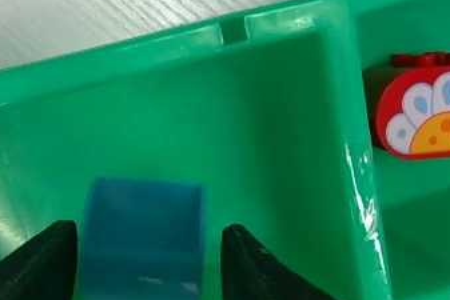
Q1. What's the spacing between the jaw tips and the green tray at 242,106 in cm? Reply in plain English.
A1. About 10.0 cm.

